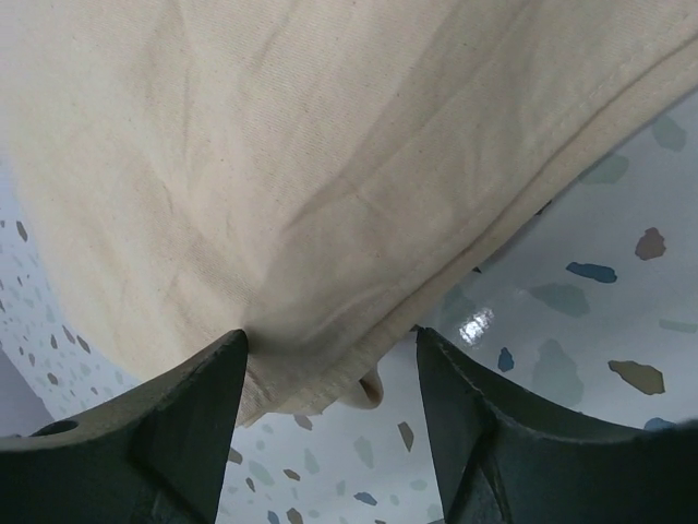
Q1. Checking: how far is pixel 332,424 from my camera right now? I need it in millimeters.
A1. 249

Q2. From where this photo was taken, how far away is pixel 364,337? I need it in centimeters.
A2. 14.1

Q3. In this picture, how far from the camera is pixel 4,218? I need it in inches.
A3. 14.9

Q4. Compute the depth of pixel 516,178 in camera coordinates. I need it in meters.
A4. 0.125

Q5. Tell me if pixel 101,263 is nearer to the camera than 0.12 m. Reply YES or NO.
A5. NO

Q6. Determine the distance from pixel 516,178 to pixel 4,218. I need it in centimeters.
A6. 44.5

